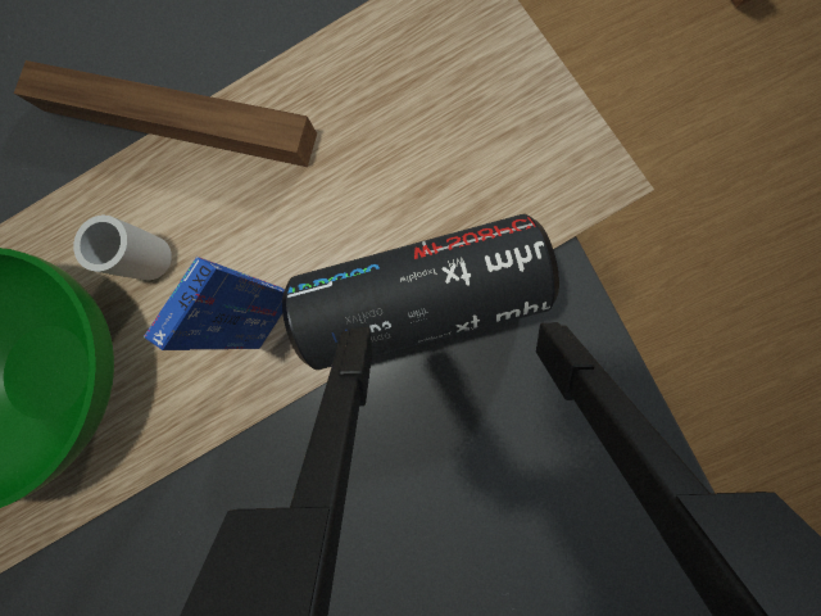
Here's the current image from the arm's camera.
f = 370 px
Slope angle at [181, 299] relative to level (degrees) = 0
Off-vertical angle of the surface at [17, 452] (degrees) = 61
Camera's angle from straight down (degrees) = 7
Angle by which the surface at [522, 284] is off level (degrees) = 27
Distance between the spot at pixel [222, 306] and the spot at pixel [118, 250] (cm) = 9.0
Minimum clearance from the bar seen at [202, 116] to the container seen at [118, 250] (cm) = 6.7
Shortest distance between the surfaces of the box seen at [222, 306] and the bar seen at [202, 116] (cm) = 8.0
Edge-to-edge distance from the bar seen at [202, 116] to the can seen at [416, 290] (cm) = 7.7
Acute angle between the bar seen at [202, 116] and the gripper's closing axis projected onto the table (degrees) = 16
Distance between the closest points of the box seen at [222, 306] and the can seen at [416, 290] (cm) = 1.0
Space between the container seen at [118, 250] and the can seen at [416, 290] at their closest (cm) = 9.5
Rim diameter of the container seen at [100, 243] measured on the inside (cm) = 2.5
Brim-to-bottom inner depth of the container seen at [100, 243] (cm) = 3.2
